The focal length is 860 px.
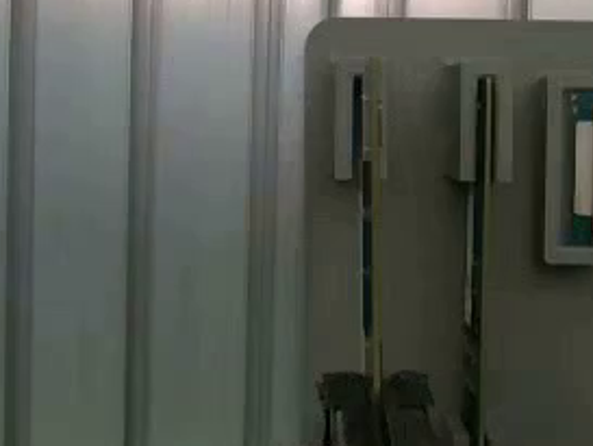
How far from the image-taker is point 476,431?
0.263 m

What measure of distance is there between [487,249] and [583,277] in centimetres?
3.3

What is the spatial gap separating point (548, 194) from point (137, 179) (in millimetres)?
130

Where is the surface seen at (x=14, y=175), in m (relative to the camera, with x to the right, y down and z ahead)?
(-0.092, -0.016, 0.281)

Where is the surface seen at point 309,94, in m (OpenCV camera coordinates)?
(0.004, -0.041, 0.269)

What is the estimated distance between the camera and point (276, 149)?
0.911ft

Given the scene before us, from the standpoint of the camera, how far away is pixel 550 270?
10.69 inches

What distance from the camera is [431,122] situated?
26.7 centimetres

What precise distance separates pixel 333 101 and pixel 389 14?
0.035 metres

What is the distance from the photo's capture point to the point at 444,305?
0.896 feet

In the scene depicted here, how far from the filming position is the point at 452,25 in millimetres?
265

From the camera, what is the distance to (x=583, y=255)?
0.855 ft

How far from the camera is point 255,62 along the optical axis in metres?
0.275

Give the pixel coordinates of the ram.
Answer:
(370, 238)

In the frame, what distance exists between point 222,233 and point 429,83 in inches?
3.23
